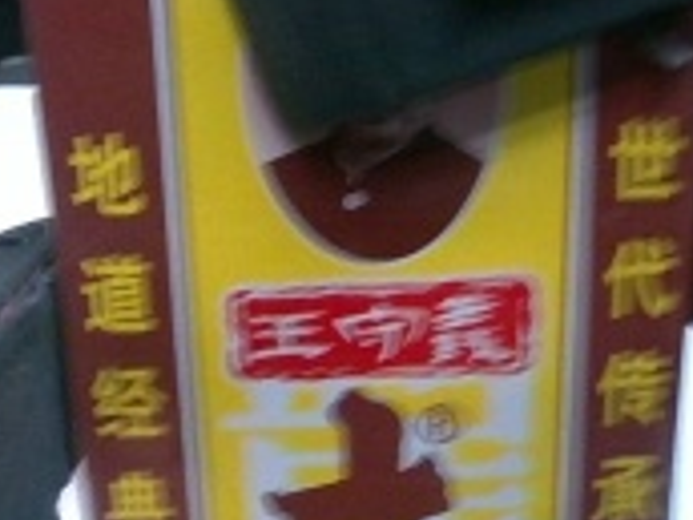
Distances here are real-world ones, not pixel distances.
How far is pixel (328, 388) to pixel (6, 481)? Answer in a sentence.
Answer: Pixel (328, 388) and pixel (6, 481) sit about 3.8 cm from each other.
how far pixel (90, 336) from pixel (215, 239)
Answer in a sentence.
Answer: From pixel (90, 336) to pixel (215, 239) it is 1.6 cm.
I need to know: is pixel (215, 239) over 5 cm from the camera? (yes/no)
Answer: yes
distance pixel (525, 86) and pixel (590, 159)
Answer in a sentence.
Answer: Pixel (525, 86) and pixel (590, 159) are 0.7 cm apart.
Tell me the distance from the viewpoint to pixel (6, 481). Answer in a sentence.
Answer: Measured from the camera, pixel (6, 481) is 8.8 cm away.
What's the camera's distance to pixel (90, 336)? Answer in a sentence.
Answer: Looking through the camera, pixel (90, 336) is about 8.5 cm away.
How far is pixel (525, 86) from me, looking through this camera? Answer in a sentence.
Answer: Pixel (525, 86) is at a depth of 6.2 cm.
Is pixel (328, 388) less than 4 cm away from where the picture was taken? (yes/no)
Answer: no
